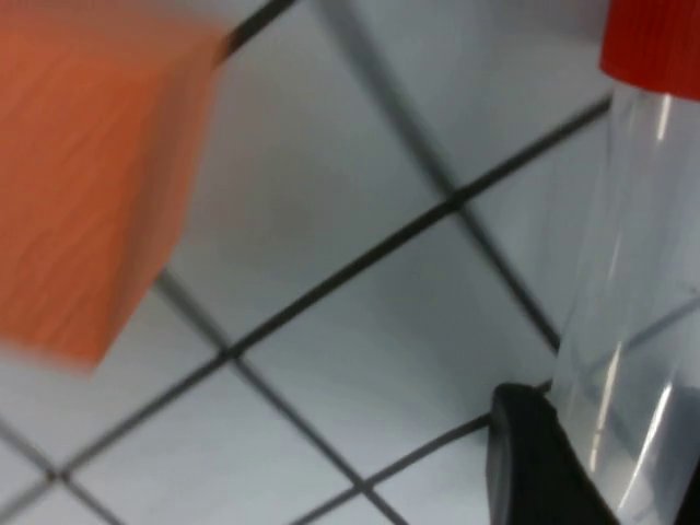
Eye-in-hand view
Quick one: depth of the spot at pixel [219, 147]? 10.3 cm
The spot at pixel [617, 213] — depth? 10.1 cm
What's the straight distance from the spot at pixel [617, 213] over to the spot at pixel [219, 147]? 6.1 cm
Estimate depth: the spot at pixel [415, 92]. 9.8 cm
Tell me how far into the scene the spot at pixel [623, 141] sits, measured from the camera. 9.7 cm
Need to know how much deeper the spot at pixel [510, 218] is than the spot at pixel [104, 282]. 3.0 cm
